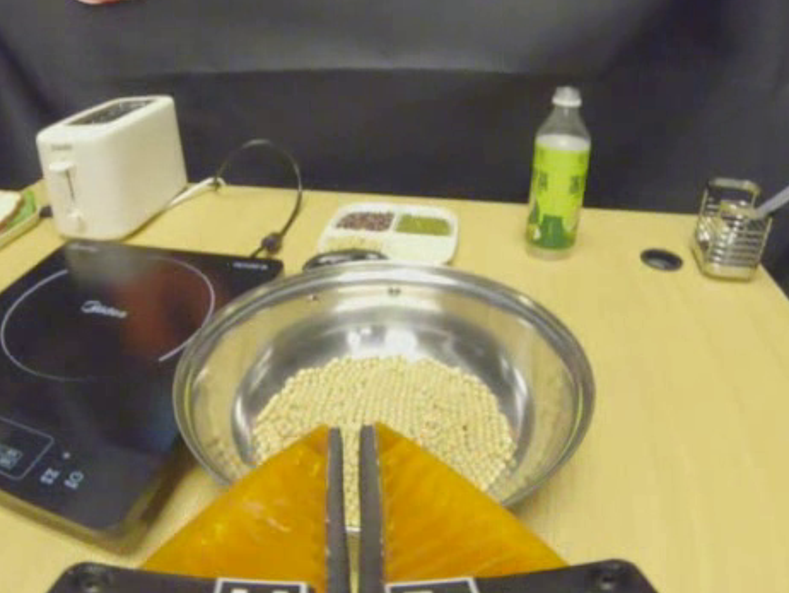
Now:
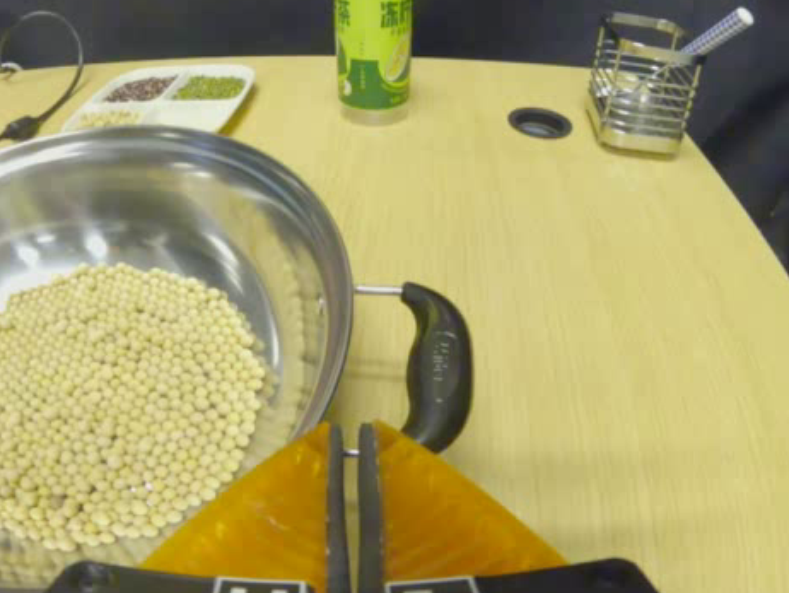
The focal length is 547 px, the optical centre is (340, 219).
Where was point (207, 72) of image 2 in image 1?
[415, 211]
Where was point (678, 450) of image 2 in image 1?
[762, 451]
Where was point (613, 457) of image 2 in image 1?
[729, 455]
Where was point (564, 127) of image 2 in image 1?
[677, 262]
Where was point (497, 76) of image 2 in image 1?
[630, 222]
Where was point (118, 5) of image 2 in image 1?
[312, 137]
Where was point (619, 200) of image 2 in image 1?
[718, 314]
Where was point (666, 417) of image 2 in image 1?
[754, 435]
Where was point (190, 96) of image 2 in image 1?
[410, 230]
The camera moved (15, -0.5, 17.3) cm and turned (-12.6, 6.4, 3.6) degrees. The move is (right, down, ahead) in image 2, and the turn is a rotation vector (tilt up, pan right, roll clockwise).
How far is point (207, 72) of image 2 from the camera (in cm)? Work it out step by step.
Same point in image 1: (415, 211)
Lens distortion: too large to triangulate
Depth ≈ 53.1 cm
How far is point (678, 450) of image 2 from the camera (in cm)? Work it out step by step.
Same point in image 1: (762, 451)
Lens distortion: too large to triangulate
Depth ≈ 18.9 cm
